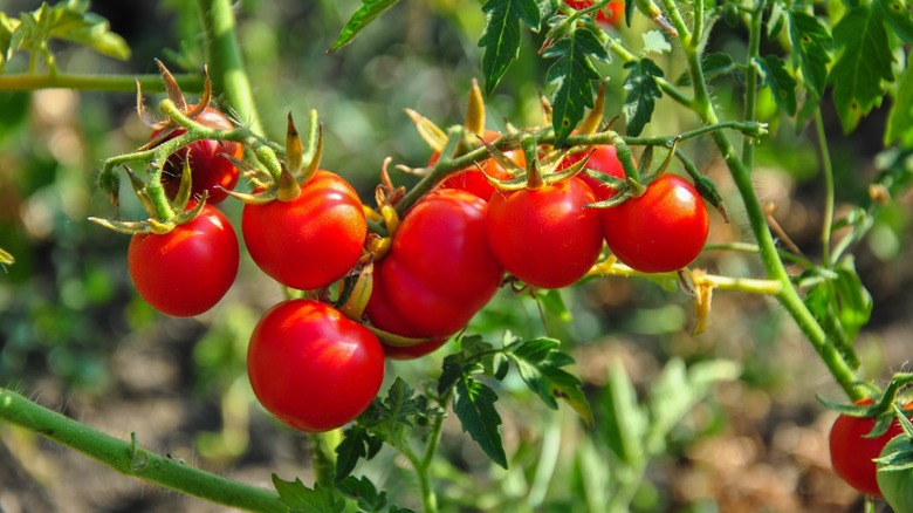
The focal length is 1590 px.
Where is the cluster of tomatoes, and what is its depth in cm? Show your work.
Pixel: (410, 266)
Opposite edges: (143, 294), (705, 219)
Span in the image = sqrt((705 - 143)**2 + (294 - 219)**2) = 567 px
Actual span ~ 15.8 cm
Distance from the camera = focal length * actual span / span in the image = 1590 * 15.8 / 567 = 44.3 cm
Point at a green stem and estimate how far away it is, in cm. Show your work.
Pixel: (766, 239)
Opposite edges: (667, 0), (850, 397)
Span in the image = sqrt((850 - 667)**2 + (397 - 0)**2) = 437 px
Actual span ~ 13.2 cm
Distance from the camera = focal length * actual span / span in the image = 1590 * 13.2 / 437 = 48.0 cm
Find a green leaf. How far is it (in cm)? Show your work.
Pixel: (572, 79)
Opposite edges: (560, 144), (582, 28)
Span in the image = sqrt((582 - 560)**2 + (144 - 28)**2) = 118 px
Actual span ~ 3.2 cm
Distance from the camera = focal length * actual span / span in the image = 1590 * 3.2 / 118 = 43.1 cm
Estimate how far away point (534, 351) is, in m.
0.484
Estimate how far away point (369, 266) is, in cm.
45.7
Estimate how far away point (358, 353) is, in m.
0.447
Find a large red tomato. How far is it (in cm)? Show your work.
Pixel: (436, 268)
Opposite edges: (395, 351), (473, 195)
Span in the image = sqrt((473 - 395)**2 + (351 - 195)**2) = 174 px
Actual span ~ 5.0 cm
Distance from the camera = focal length * actual span / span in the image = 1590 * 5.0 / 174 = 45.7 cm
